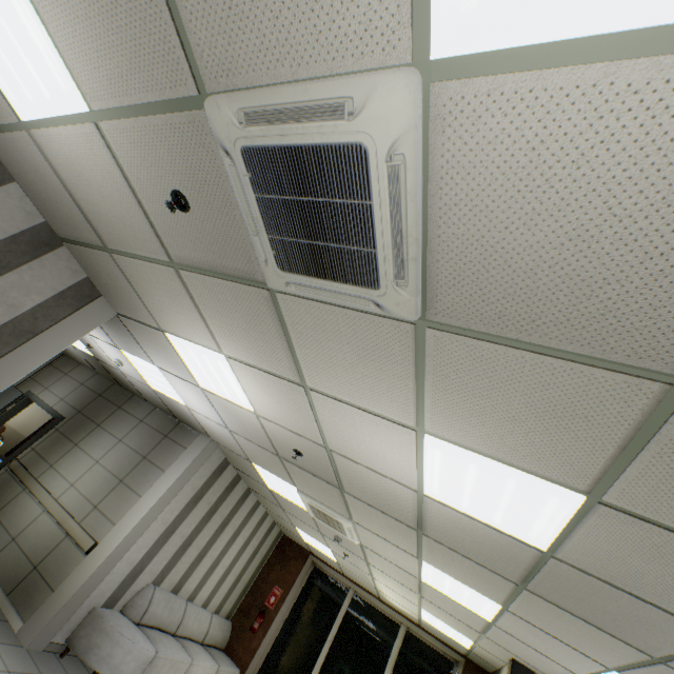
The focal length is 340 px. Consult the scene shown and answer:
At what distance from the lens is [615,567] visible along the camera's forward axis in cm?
219

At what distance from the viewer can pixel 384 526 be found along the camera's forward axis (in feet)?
13.7

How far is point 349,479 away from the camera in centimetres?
377

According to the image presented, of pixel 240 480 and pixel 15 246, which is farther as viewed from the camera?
pixel 240 480

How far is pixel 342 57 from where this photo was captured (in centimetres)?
112

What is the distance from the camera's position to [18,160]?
288 cm

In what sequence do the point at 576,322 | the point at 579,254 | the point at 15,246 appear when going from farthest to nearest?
the point at 15,246 → the point at 576,322 → the point at 579,254

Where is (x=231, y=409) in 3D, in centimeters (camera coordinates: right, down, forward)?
(-137, 93, 436)

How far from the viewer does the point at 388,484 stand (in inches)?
129

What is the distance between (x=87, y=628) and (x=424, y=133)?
7.18 m

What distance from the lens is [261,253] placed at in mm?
1907

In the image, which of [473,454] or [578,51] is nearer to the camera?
[578,51]

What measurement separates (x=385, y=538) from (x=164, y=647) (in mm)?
4209

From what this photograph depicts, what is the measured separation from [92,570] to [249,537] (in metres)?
3.83

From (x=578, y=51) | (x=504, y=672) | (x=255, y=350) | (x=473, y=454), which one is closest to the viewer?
(x=578, y=51)

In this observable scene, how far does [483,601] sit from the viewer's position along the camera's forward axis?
13.4ft

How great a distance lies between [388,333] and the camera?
187 cm

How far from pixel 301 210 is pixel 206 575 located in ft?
27.2

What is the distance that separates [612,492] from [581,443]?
0.39 meters

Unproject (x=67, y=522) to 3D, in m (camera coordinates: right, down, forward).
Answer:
(-4.34, 2.99, 5.43)

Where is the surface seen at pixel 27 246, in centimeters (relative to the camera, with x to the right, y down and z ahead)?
(-312, -91, 340)

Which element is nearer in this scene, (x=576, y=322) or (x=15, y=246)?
(x=576, y=322)

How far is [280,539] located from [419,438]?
8.82 meters
